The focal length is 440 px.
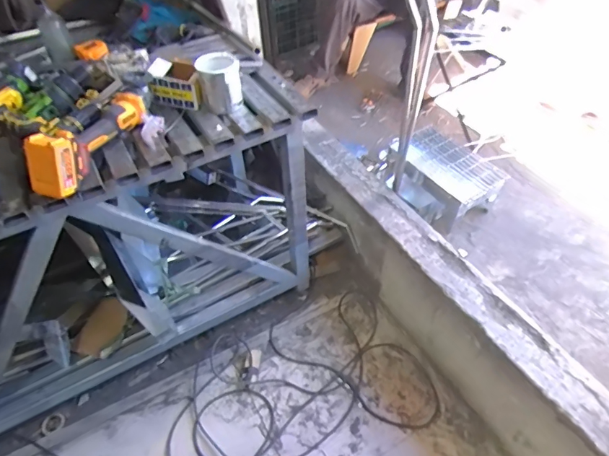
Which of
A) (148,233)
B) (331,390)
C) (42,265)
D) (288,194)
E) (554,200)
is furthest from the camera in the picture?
(554,200)

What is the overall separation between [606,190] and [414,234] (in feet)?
3.568

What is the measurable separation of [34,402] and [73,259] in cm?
52.8

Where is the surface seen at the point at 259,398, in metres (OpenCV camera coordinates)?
(-0.149, 0.565, 1.452)

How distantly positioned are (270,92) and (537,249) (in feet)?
3.497

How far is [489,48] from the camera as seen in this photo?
1.693m

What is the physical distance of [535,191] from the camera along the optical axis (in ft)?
5.581

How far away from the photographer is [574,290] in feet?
4.630

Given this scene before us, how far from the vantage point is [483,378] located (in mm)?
1296

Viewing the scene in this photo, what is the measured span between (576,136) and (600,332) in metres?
0.980

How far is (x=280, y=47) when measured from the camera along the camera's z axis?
229.5 centimetres

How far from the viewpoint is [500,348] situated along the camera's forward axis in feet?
3.790

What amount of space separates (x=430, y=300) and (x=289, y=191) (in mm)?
561

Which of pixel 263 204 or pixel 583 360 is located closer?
pixel 583 360

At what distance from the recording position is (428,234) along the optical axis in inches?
56.77

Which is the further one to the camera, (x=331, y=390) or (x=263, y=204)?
(x=263, y=204)

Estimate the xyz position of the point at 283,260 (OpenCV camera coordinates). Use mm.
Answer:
(-76, 119, 1620)

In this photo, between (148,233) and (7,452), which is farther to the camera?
(7,452)

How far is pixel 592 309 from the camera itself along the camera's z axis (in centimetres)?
136.5

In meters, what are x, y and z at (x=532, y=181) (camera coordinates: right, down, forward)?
(0.906, -0.185, 1.739)

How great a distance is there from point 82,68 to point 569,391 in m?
1.443

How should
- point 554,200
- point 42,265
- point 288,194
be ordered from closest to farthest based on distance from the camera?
point 42,265, point 288,194, point 554,200

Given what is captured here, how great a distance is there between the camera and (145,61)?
1185 millimetres
